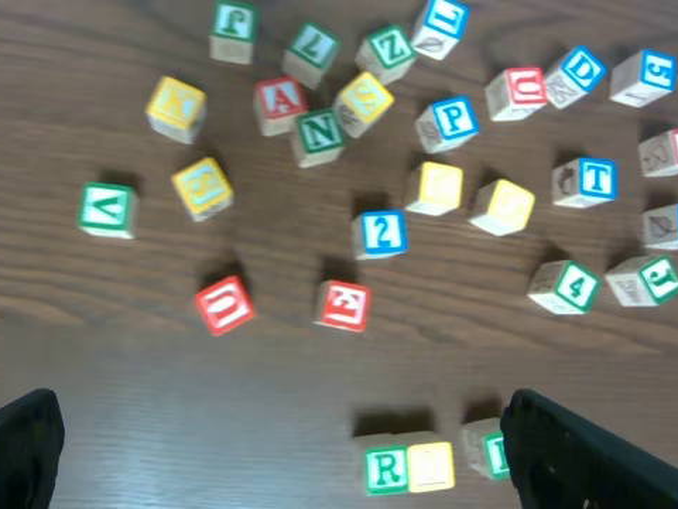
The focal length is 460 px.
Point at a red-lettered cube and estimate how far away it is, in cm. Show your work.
Pixel: (223, 301)
Opposite edges: (202, 317), (246, 295)
Span in pixels = √((246 − 202)² + (317 − 295)²) = 49 px
Real span ≈ 3.2 cm
Distance = focal length × real span / span in pixels = 460 × 3.2 / 49 = 30.0 cm
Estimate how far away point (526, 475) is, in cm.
8.7
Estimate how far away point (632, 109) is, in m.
0.40
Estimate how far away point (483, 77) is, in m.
0.38
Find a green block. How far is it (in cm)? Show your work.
Pixel: (386, 475)
Opposite edges: (364, 472), (408, 468)
Span in pixels = √((408 − 364)² + (472 − 468)²) = 44 px
Real span ≈ 3.0 cm
Distance = focal length × real span / span in pixels = 460 × 3.0 / 44 = 31.4 cm
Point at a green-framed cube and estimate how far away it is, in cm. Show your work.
Pixel: (108, 219)
Opposite edges: (106, 236), (111, 184)
Span in pixels = √((111 − 106)² + (236 − 184)²) = 52 px
Real span ≈ 3.4 cm
Distance = focal length × real span / span in pixels = 460 × 3.4 / 52 = 30.1 cm
